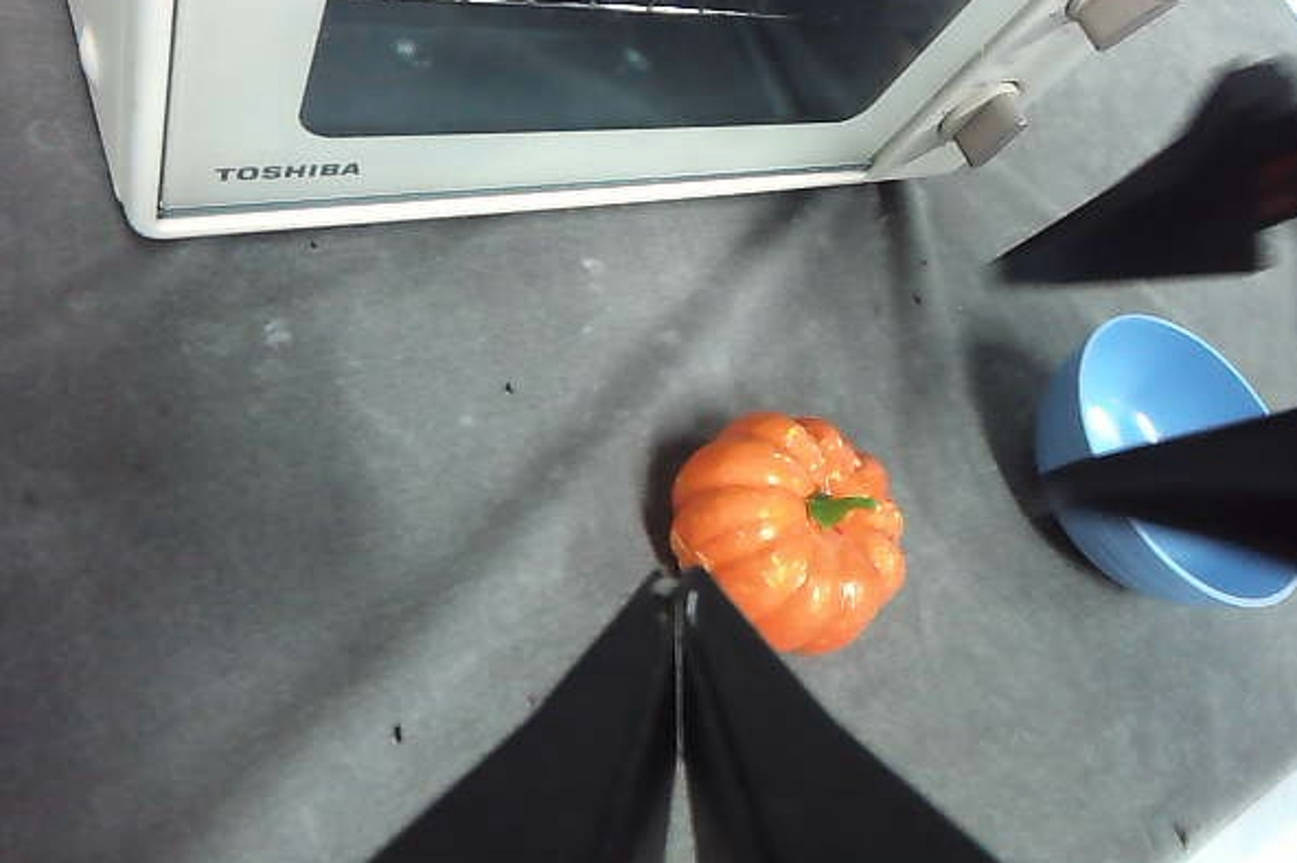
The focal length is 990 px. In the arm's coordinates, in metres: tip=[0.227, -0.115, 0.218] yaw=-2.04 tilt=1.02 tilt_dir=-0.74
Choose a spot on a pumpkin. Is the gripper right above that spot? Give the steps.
Pumpkin: at (787, 513)
Where the gripper would land: (398, 825)
Error right in the image ≈ 0.103 m
Error up in the image ≈ 0.094 m
Image right, in the arm's axes = (cos(yaw), sin(yaw)) = (cos(-2.04), sin(-2.04)) = (-0.452, -0.892)
Image up, in the arm's axes = (-sin(yaw), cos(yaw)) = (0.892, -0.452)
Move = error right × image right + error up × image up = 0.103 × (-0.452, -0.892) + 0.094 × (0.892, -0.452) = (0.037, -0.134) m
Target = tip + move = (0.227, -0.115) + (0.037, -0.134) = (0.264, -0.249) m
Distance to move = √(0.037² + (-0.134)²) = 0.139 m
Lined up (within 0.02 m)? 0.139 ≥ 0.02, so no
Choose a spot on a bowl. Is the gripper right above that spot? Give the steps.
Bowl: at (1142, 382)
Where the gripper would land: (398, 825)
Error right in the image ≈ 0.328 m
Error up in the image ≈ 0.222 m
Image right, in the arm's axes = (cos(yaw), sin(yaw)) = (cos(-2.04), sin(-2.04)) = (-0.452, -0.892)
Image up, in the arm's axes = (-sin(yaw), cos(yaw)) = (0.892, -0.452)
Move = error right × image right + error up × image up = 0.328 × (-0.452, -0.892) + 0.222 × (0.892, -0.452) = (0.050, -0.393) m
Target = tip + move = (0.227, -0.115) + (0.050, -0.393) = (0.277, -0.508) m
Distance to move = √(0.050² + (-0.393)²) = 0.396 m
Lined up (within 0.02 m)? 0.396 ≥ 0.02, so no
